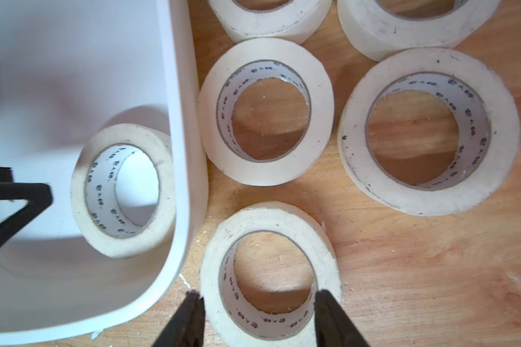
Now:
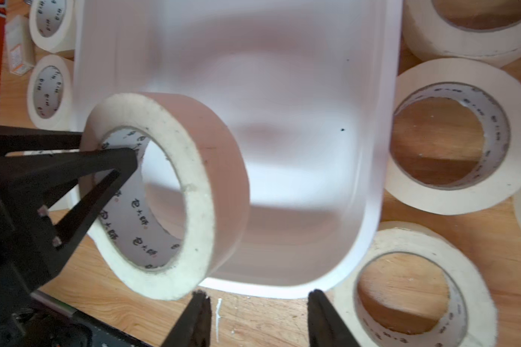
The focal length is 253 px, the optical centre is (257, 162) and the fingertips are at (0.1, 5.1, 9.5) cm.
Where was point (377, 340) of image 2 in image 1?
[251, 330]
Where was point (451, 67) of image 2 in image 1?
[253, 47]
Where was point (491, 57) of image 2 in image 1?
[281, 32]
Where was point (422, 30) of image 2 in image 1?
[225, 18]
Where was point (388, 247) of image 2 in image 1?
[239, 232]
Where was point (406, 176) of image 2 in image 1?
[243, 159]
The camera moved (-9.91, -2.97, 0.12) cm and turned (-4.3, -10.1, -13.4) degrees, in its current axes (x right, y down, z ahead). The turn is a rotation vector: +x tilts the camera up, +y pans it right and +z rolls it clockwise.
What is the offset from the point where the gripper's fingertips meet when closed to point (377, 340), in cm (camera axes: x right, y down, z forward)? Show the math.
Same point in image 1: (251, 330)
Lens distortion: small
With the camera's turn undone = (251, 330) rotated by (4.3, 10.1, 13.4) degrees = (260, 303)
Parallax in x = 260 − 377 = -117 px
Pixels from centre = 260 − 257 = 3 px
Depth = (focal length × move right − pixels from centre × move ahead) ÷ parallax = (253 × (-9.91) − 3 × 0.12) ÷ (-117) = (-2507.23 − 0.36) ÷ (-117) = -2507.59 ÷ (-117) = 21.4 cm
Right of the camera ≈ 10.2 cm
Down from the camera ≈ 14.1 cm
Offset = (right, down, depth) − fingertips = (10.2, 14.1, 21.4) − (0.1, 5.1, 9.5) = (10.1, 9.0, 11.9) cm
Would the fingertips close on that exact spot? no
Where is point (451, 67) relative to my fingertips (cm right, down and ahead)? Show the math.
Same point in image 1: (253, 47)
Lens distortion: small
With the camera's turn undone = (253, 47) rotated by (4.3, 10.1, 13.4) degrees = (329, 28)
Parallax in x = 329 − 451 = -122 px
Pixels from centre = 329 − 257 = 72 px
Depth = (focal length × move right − pixels from centre × move ahead) ÷ parallax = (253 × (-9.91) − 72 × 0.12) ÷ (-122) = (-2507.23 − 8.64) ÷ (-122) = -2515.87 ÷ (-122) = 20.6 cm
Right of the camera ≈ 15.8 cm
Down from the camera ≈ -7.2 cm
Offset = (right, down, depth) − fingertips = (15.8, -7.2, 20.6) − (0.1, 5.1, 9.5) = (15.7, -12.3, 11.1) cm
Would the fingertips close on that exact spot? no
